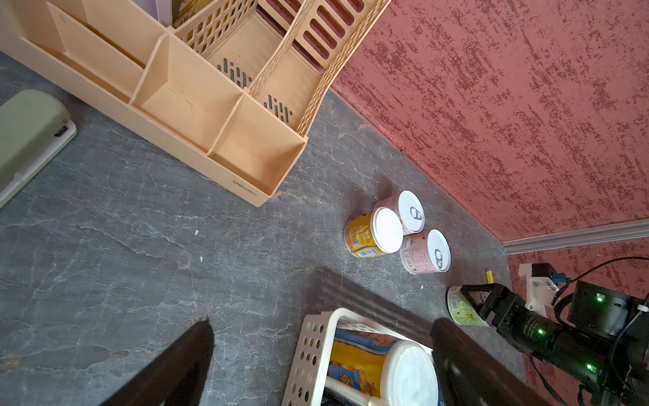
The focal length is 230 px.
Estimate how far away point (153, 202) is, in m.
0.250
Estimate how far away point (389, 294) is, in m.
0.412
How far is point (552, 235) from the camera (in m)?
0.729
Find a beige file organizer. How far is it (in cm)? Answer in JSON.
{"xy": [213, 86], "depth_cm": 24.7}
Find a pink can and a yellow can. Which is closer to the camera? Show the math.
Pink can: pixel (424, 251), depth ~ 42.1 cm
Yellow can: pixel (373, 233), depth ~ 33.5 cm
Compare the depths: 33.5 < 42.1
Answer: yellow can
